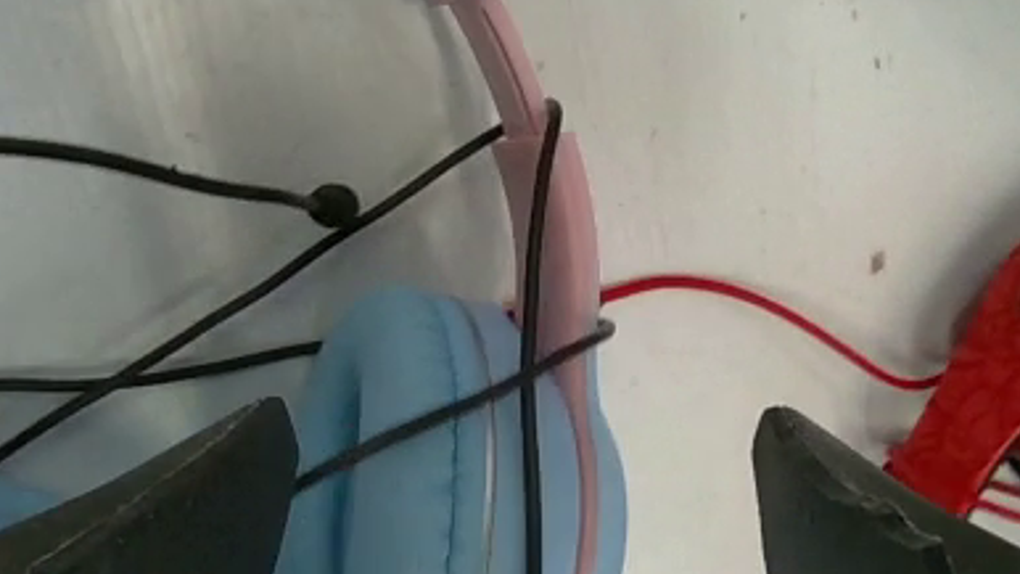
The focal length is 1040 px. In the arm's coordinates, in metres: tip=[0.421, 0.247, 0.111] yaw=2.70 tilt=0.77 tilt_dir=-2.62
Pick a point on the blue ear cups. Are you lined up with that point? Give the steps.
Blue ear cups: at (490, 540)
Where the gripper would land if it went straight down: (435, 366)
Offset right in the image ≈ 0.001 m
Offset up in the image ≈ -0.025 m
Image right, in the arm's axes = (cos(yaw), sin(yaw)) = (cos(2.70), sin(2.70)) = (-0.904, 0.427)
Image up, in the arm's axes = (-sin(yaw), cos(yaw)) = (-0.427, -0.904)
Move = offset right × image right + offset up × image up = 0.001 × (-0.904, 0.427) + (-0.025) × (-0.427, -0.904) = (0.010, 0.023) m
Target = tip + move = (0.421, 0.247) + (0.010, 0.023) = (0.431, 0.270) m
Length of the move = √(0.010² + 0.023²) = 0.025 m
Lined up (within 0.02 m)? 0.025 ≥ 0.02, so no
